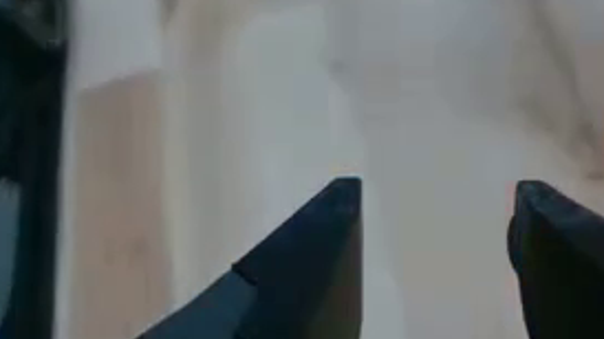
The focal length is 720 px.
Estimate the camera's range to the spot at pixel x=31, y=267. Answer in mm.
325 mm
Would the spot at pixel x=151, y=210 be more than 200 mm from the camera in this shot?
yep
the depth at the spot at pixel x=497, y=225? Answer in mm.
269 mm
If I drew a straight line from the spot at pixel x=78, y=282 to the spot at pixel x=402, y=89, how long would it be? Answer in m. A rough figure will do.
0.16 m
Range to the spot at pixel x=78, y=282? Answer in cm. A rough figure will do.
32 cm
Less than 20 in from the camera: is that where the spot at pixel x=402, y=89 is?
yep
